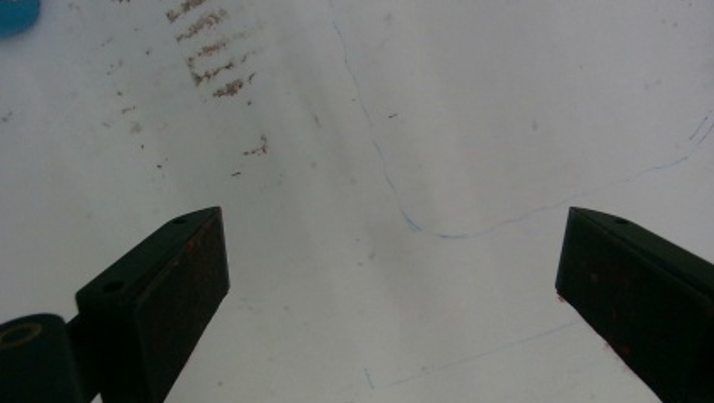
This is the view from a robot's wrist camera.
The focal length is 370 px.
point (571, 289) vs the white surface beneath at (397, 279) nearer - point (571, 289)
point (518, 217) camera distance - 22 cm
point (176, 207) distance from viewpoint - 22 cm
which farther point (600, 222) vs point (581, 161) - point (581, 161)
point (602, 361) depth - 24 cm
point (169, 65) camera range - 21 cm
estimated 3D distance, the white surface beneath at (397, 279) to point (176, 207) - 14 cm
